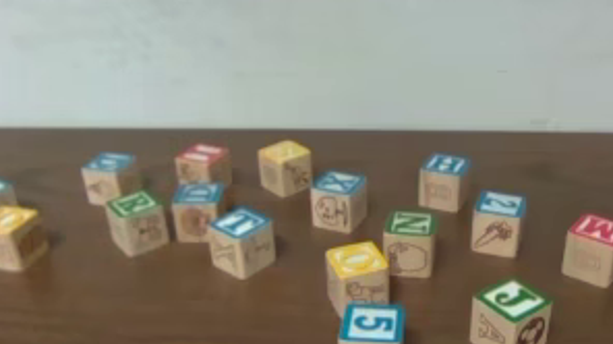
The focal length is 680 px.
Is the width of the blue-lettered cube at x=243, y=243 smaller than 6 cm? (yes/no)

Yes

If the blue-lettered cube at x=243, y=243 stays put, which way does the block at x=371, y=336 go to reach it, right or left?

Left

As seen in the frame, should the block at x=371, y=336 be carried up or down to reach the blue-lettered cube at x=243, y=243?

Up

